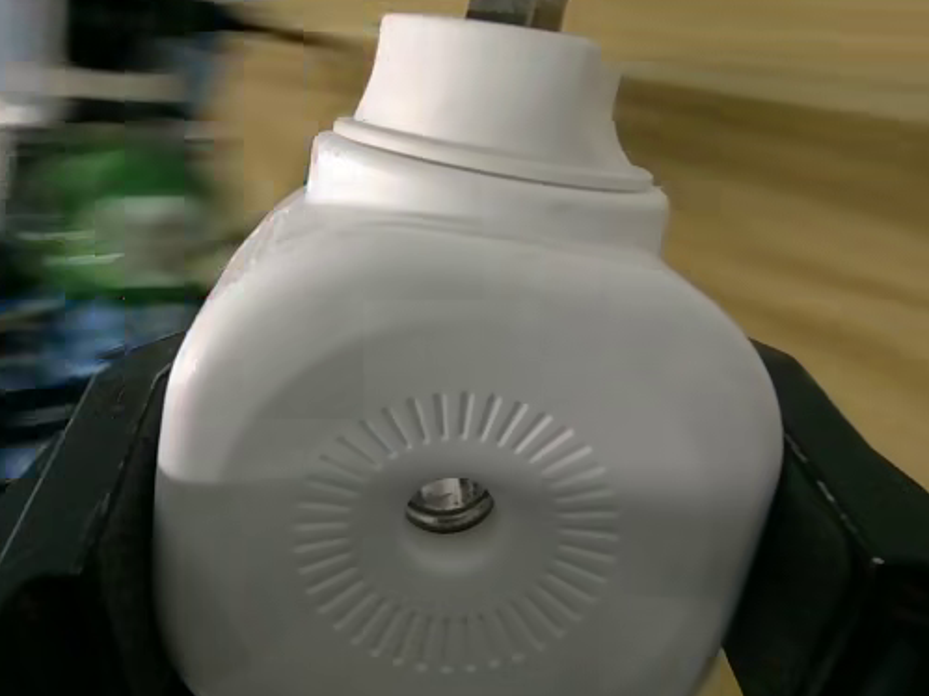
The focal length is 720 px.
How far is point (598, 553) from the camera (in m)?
0.07
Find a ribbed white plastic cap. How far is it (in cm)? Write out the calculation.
Pixel: (505, 101)
Endpoints: (490, 171), (514, 26)
Apparent size = sqrt((514 - 490)**2 + (171 - 26)**2) = 147 px
Actual size ~ 1.3 cm
Distance = focal length * actual size / apparent size = 720 * 1.3 / 147 = 6.4 cm
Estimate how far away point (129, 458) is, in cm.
6.5
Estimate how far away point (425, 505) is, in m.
0.07
